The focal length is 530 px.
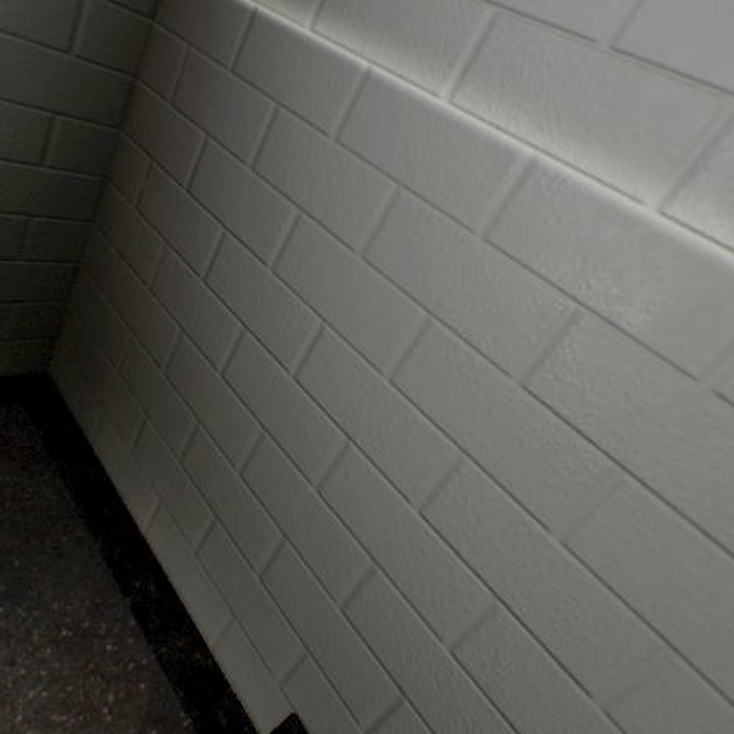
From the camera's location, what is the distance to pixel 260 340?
1.28 m

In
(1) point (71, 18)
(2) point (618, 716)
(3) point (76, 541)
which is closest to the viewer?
(2) point (618, 716)

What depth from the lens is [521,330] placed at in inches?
36.2

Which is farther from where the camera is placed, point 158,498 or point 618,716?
point 158,498

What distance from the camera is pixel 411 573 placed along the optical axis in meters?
1.11

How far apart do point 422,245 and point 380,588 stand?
2.34 ft

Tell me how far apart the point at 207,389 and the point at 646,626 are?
1.06 meters

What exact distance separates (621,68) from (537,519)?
0.72m

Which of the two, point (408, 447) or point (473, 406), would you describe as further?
point (408, 447)

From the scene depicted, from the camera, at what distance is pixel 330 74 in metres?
1.07

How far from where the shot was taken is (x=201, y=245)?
1.37 m

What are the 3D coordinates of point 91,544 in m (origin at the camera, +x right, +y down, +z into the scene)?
(-0.83, 0.53, 1.55)

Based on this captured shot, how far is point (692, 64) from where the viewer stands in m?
0.74

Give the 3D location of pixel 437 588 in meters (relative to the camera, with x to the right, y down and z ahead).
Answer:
(0.13, 0.42, 1.08)

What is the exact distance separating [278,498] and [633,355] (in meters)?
0.84

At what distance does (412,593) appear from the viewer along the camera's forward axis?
1111 mm

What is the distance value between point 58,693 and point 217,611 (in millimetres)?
404

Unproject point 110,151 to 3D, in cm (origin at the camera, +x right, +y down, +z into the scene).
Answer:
(-82, -69, 155)

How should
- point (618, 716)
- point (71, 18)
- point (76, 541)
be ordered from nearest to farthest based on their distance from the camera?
point (618, 716) < point (71, 18) < point (76, 541)

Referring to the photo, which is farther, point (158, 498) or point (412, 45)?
point (158, 498)

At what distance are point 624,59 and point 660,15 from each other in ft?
0.22

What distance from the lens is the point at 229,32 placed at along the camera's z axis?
122 cm

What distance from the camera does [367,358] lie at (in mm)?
1104
